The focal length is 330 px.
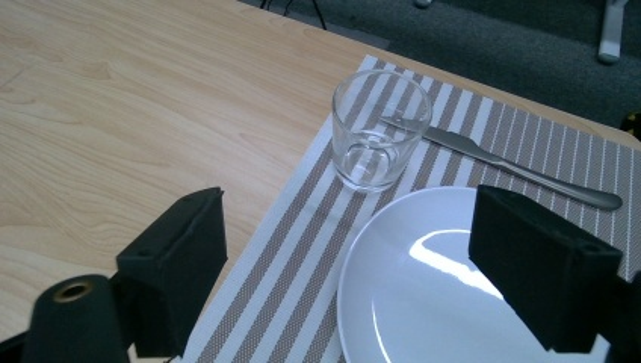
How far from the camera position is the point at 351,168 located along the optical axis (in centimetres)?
27.2

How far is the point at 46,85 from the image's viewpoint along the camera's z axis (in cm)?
35.8

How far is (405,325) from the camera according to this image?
245 millimetres

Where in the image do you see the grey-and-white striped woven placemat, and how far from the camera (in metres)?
(303, 256), 0.272 metres

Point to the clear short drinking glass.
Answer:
(381,130)

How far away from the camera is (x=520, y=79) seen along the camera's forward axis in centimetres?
128.6

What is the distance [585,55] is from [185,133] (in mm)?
1677

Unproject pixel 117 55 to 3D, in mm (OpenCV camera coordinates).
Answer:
(-238, -148, 383)

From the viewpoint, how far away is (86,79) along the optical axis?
364 millimetres

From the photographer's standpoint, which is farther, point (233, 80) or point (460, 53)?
point (460, 53)

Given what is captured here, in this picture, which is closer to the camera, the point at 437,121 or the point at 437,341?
the point at 437,341

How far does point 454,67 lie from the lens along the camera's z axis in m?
1.31

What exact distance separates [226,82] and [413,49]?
1.19m

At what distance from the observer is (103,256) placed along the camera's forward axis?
0.886 feet

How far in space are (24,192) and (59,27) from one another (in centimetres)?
23.4

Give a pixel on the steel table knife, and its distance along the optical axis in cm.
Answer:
[514,167], 30.8 cm

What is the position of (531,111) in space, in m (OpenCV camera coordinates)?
(0.228, -0.075, 0.351)

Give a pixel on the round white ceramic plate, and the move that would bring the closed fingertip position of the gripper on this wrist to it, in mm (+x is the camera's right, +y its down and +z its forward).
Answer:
[424, 288], offset (73, 78, 146)

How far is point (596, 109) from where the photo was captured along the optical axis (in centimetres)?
121.7

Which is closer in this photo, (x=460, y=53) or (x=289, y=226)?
(x=289, y=226)

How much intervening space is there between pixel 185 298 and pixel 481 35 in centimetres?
165.3
